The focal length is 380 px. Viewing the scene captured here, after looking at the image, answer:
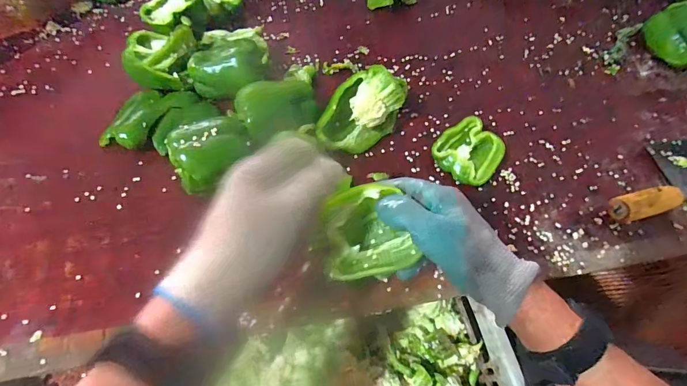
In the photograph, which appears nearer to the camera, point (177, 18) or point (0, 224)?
point (0, 224)

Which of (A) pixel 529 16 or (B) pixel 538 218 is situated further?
(A) pixel 529 16

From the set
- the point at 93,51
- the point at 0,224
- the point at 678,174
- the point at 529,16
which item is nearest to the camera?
the point at 0,224

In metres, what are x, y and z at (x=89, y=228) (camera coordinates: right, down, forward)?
(-0.284, 0.040, 0.430)

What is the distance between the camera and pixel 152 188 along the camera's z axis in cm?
45.2

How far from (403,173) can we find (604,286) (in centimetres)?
33.9

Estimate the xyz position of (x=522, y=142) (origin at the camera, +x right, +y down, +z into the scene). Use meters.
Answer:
(0.235, -0.067, 0.505)

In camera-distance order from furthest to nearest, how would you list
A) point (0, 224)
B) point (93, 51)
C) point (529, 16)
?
1. point (529, 16)
2. point (93, 51)
3. point (0, 224)

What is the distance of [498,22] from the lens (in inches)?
23.49

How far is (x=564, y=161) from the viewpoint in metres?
0.498

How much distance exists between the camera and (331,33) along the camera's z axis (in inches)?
22.77

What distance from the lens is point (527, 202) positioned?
0.471m

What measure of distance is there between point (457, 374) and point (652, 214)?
1.023ft

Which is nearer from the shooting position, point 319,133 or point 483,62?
point 319,133

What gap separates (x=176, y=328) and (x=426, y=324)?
1.317 ft

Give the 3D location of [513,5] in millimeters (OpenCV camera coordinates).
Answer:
(272, -301, 616)

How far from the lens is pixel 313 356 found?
0.491m

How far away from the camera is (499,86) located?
0.540 meters

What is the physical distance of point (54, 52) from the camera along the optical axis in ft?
1.765

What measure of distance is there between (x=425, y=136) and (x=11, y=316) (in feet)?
1.633

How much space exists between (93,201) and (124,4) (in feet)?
1.100

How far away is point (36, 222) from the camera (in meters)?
0.428

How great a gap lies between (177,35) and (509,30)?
480mm
